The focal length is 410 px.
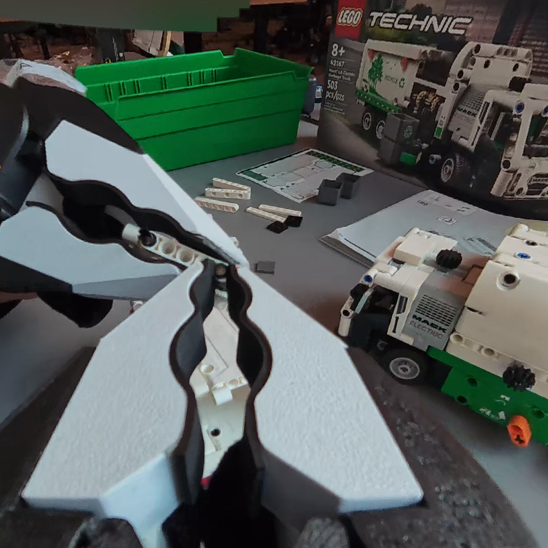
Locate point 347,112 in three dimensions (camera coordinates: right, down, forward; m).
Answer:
(0.090, -0.210, 0.578)

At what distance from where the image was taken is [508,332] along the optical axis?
8.55 inches

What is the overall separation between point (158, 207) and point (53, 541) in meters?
0.124

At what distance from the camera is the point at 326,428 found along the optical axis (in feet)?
0.245

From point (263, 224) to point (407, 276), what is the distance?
8.78 inches

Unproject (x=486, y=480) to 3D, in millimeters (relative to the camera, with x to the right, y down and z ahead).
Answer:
(34, 34, 68)

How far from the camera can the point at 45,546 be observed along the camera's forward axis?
51 mm

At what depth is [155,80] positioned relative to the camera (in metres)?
0.667

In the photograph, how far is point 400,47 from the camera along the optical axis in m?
0.501

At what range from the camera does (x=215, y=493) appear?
190mm

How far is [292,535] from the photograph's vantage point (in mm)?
177

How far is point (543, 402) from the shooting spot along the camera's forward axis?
0.222m

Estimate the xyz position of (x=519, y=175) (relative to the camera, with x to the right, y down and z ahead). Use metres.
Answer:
(0.241, -0.096, 0.457)

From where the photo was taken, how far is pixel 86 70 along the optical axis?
0.603m
